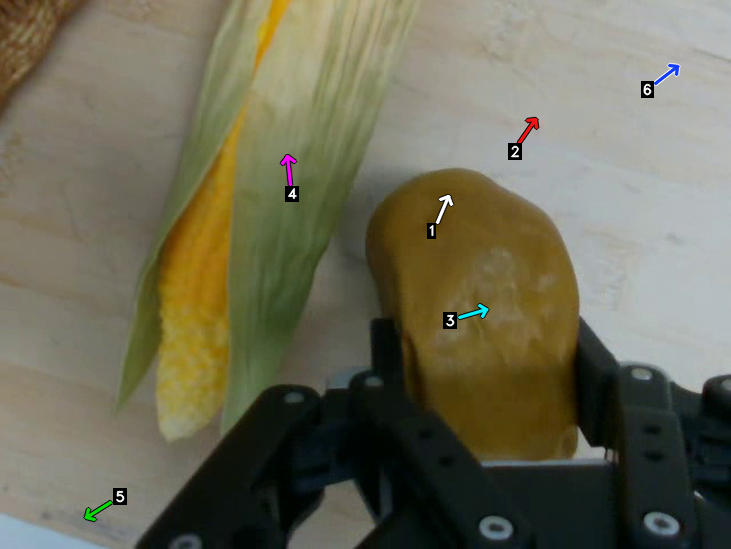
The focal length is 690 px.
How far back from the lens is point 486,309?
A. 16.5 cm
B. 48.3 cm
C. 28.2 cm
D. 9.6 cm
A
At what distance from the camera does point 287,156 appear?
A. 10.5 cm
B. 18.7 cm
B
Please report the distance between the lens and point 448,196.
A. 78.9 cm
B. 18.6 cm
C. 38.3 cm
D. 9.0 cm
B
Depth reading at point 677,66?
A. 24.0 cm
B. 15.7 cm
A
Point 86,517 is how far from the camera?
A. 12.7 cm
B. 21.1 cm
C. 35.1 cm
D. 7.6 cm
B
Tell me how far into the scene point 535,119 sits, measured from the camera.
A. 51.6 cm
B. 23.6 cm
B
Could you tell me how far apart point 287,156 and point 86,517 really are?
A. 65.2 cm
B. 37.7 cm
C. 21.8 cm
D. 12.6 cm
D
